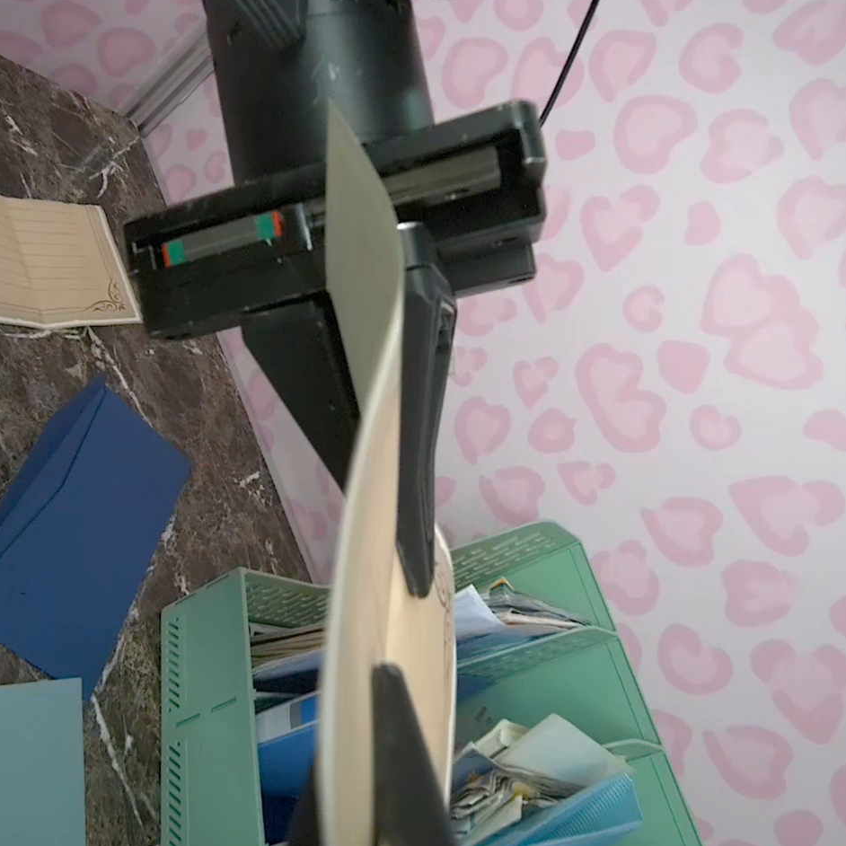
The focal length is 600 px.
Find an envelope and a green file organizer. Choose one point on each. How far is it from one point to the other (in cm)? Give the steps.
Envelope: at (50, 577), depth: about 42.2 cm
Green file organizer: at (565, 675), depth: about 53.0 cm
Gap in the image plane: about 41.4 cm
Depth gap = 53.0 - 42.2 = 10.8 cm
Total distance = sqrt(gap in the image plane^2 + depth gap^2) = sqrt(41.4^2 + 10.8^2) = 42.8 cm
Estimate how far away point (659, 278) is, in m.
0.569
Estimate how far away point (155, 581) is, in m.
0.495
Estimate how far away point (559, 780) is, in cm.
37.7
